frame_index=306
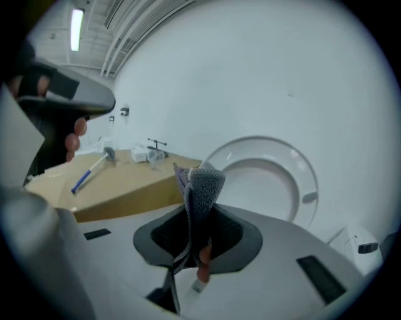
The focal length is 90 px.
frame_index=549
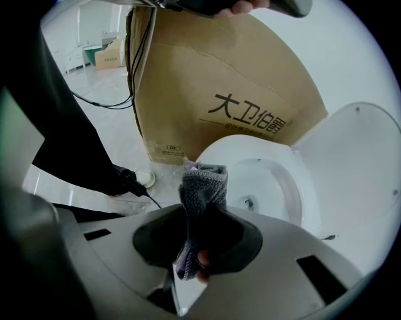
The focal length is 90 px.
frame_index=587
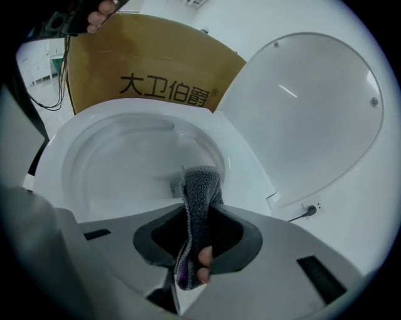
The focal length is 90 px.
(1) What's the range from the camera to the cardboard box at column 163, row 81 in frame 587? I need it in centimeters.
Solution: 27
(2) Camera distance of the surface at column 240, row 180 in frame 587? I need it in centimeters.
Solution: 17
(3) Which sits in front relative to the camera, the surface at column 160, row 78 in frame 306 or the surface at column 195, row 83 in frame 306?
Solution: surface at column 195, row 83 in frame 306
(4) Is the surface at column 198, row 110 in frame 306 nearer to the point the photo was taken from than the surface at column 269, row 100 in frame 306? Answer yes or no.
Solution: no
